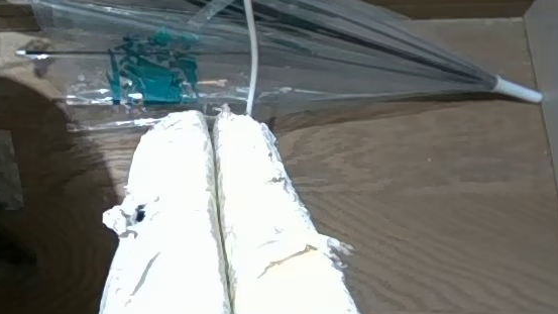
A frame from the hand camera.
<question>Which is the closer of the two, the point at (97, 55) or the point at (434, 41)?</question>
<answer>the point at (97, 55)</answer>
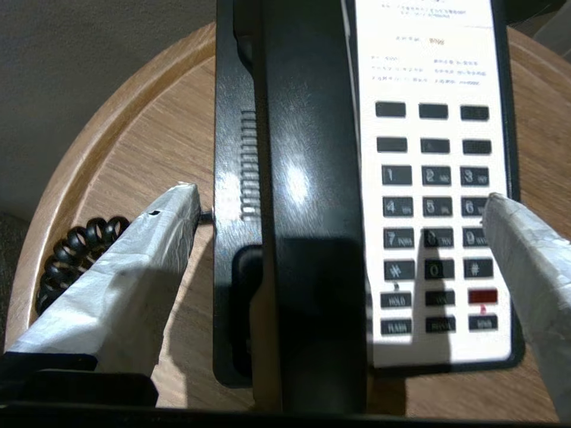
<question>Which is the closer of the two, the long black plastic phone handset at pixel (310, 195) or the grey keypad at pixel (436, 208)?</question>
<answer>the long black plastic phone handset</answer>
